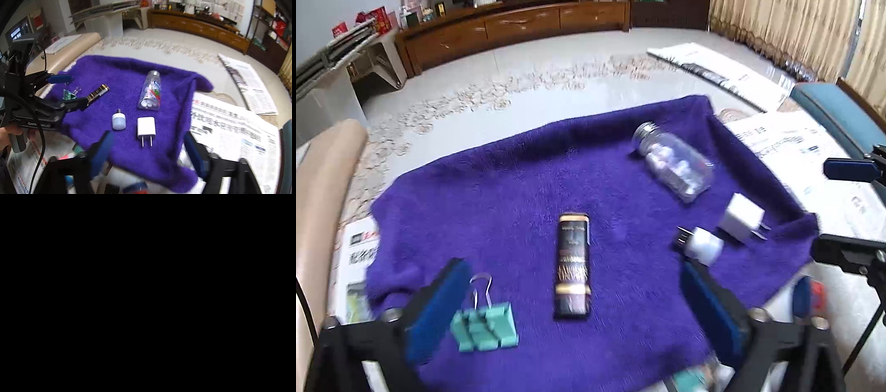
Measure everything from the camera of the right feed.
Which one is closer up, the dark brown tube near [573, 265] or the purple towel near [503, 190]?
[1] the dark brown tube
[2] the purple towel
1
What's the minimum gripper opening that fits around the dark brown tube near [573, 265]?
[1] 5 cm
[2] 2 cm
2
